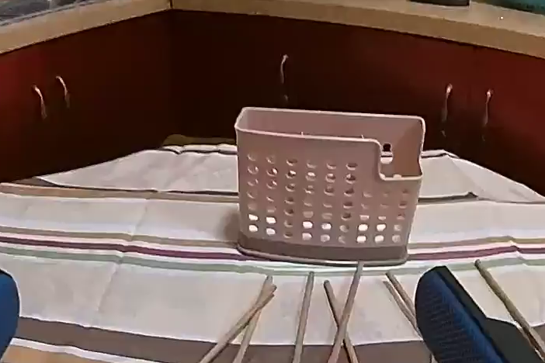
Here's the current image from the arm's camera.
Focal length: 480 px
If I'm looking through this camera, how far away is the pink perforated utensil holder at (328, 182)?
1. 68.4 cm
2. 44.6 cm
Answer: 2
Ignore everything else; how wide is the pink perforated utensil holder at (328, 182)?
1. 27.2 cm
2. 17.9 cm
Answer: 2
